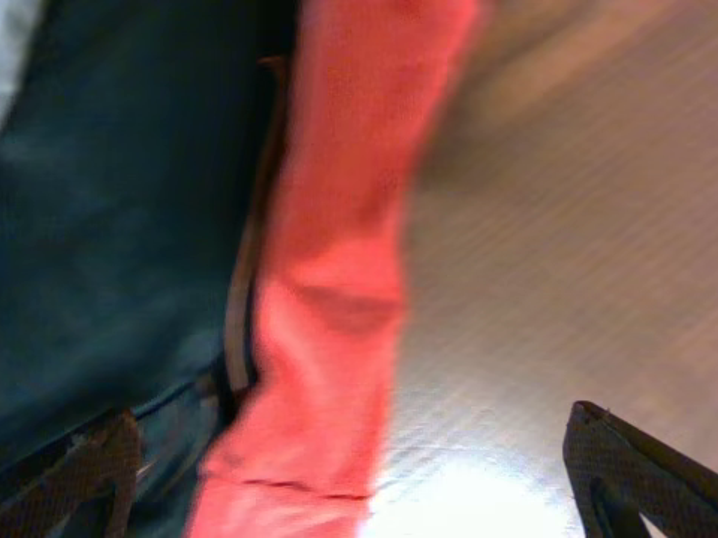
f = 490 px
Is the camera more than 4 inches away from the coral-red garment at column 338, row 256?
yes
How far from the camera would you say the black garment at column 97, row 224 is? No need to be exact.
~8 inches
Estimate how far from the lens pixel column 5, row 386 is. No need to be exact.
~8 inches
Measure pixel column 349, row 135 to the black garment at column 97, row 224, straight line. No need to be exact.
~4 inches
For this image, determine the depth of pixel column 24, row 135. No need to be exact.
~8 inches
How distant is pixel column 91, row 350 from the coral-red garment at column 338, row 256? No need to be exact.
~4 inches
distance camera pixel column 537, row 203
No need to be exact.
~7 inches
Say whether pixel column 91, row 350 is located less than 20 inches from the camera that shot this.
yes
